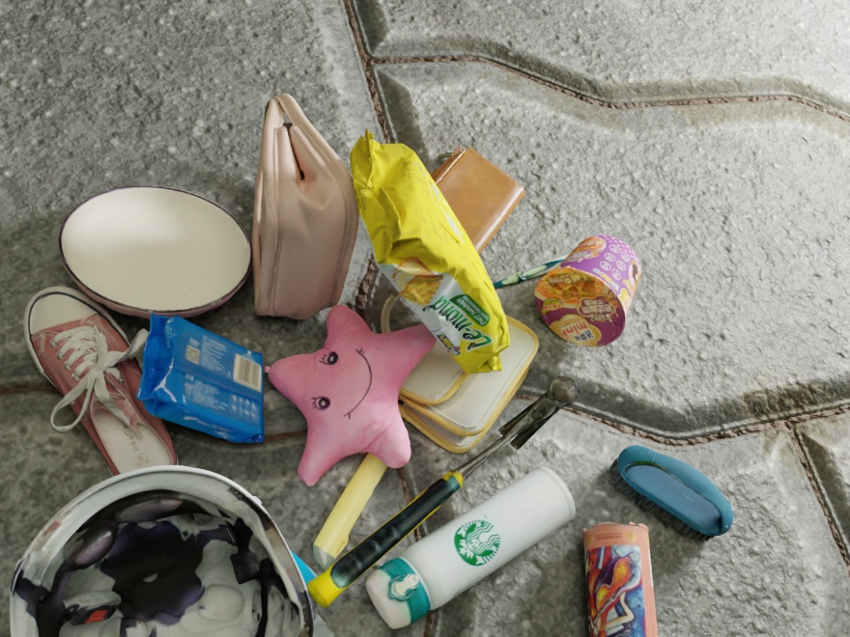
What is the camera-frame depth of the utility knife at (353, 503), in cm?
89.9
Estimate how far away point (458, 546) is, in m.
0.84
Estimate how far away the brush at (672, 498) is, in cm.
96.7
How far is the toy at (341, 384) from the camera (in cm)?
90.9
